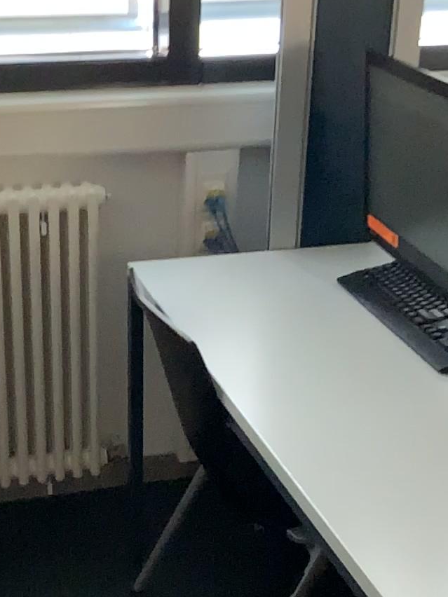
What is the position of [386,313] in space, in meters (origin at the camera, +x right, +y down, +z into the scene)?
(0.31, 0.03, 2.20)

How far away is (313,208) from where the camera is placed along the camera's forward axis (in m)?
2.50

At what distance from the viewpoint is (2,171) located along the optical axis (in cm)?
256

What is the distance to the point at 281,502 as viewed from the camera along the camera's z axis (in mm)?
1644

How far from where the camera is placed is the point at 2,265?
257 centimetres

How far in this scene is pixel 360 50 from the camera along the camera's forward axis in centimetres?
243

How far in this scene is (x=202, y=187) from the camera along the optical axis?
267cm

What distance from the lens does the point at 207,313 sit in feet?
7.13

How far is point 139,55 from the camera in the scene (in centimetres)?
277

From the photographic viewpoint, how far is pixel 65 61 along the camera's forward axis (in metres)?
2.68
